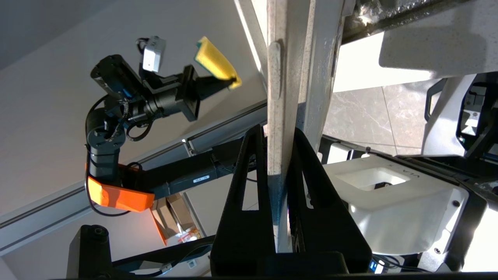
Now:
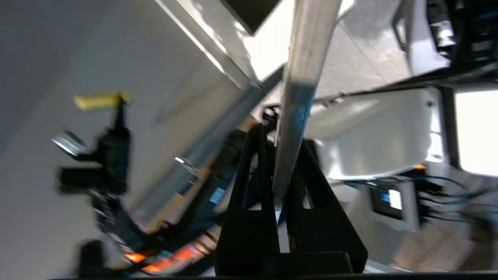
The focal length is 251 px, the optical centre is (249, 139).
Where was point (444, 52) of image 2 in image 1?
[463, 139]
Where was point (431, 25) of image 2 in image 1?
[462, 110]
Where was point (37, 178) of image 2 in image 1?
[35, 104]
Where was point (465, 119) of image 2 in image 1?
[483, 234]
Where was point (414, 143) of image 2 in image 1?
[425, 233]
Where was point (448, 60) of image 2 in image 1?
[464, 150]
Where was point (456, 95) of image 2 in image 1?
[487, 208]
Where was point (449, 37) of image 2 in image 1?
[473, 128]
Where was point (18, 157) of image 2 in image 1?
[23, 75]
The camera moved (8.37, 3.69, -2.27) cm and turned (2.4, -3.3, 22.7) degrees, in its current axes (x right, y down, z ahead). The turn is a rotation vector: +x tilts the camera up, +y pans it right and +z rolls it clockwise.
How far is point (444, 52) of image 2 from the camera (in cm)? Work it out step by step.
In image 1: (463, 139)
Lens distortion: small
Without the rotation = (463, 139) rotated by (-2.4, 3.3, -22.7) degrees = (472, 60)
Parallax in x = 472 - 444 = 28 px
Pixels from centre = 472 - 249 = 223 px
Depth = (focal length · move right - pixels from centre · move ahead) / parallax = (251 · 8.37 - 223 · (-2.27)) / 28 = (2100.87 - (-506.21)) / 28 = 2607.08 / 28 = 93.1 cm
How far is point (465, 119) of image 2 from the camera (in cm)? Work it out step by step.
In image 1: (483, 234)
Lens distortion: small
Without the rotation = (483, 234) rotated by (-2.4, 3.3, -22.7) degrees = (536, 144)
Parallax in x = 536 - 465 = 71 px
Pixels from centre = 536 - 249 = 287 px
Depth = (focal length · move right - pixels from centre · move ahead) / parallax = (251 · 8.37 - 287 · (-2.27)) / 71 = (2100.87 - (-651.49)) / 71 = 2752.36 / 71 = 38.8 cm
